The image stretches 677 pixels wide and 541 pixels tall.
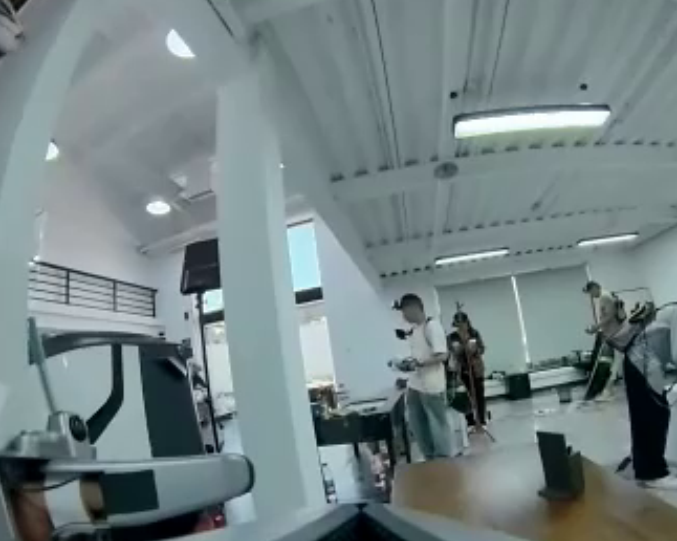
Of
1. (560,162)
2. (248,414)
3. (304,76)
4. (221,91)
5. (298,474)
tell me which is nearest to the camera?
(298,474)

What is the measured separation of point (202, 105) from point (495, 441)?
5707 mm

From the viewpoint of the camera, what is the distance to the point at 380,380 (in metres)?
5.313

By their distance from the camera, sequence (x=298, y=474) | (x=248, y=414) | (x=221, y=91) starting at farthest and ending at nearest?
(x=221, y=91) > (x=248, y=414) > (x=298, y=474)

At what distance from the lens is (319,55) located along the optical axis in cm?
187.1

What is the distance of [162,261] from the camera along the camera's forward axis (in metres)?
8.008

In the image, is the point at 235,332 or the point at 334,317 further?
the point at 334,317

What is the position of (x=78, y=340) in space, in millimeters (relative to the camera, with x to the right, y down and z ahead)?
(-842, 180, 853)

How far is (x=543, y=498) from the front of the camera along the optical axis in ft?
1.687

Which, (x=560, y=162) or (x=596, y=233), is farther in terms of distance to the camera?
(x=596, y=233)

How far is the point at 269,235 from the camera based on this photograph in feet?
4.205

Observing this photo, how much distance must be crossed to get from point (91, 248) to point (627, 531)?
8.410 metres

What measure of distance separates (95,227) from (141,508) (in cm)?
828.1

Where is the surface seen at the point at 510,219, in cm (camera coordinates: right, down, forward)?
(241.2, -81.6, 420.1)

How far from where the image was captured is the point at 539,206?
3819mm

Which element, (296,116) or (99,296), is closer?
(296,116)

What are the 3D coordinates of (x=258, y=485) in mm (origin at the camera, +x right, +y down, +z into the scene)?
(-333, 824, 1033)

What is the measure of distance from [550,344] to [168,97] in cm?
671.6

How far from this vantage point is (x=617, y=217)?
3.798 metres

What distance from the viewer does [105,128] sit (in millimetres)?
4172

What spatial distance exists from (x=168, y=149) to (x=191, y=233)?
2.733 meters

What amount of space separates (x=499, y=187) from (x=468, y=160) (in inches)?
36.75

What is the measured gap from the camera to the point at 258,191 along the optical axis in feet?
4.432
